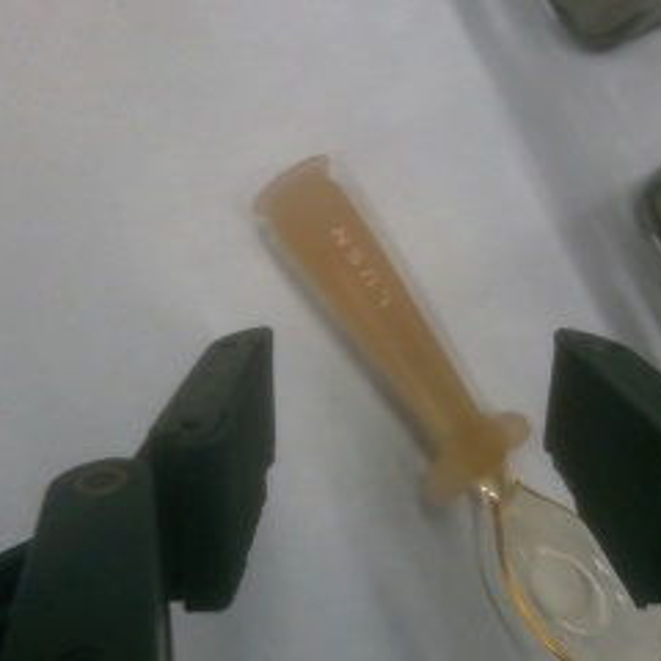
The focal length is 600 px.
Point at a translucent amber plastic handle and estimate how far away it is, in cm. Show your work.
Location: (323, 229)
Edges: (293, 170), (487, 474)
Span in the image = √((487 − 293)² + (474 − 170)²) = 361 px
Actual span ≈ 8.0 cm
Distance from the camera = focal length × actual span / span in the image = 600 × 8.0 / 361 = 13.3 cm
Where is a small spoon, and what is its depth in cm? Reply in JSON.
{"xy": [579, 612], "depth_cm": 13.9}
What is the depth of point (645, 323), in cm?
15.0
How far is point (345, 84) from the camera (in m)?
0.153
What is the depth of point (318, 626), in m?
0.134
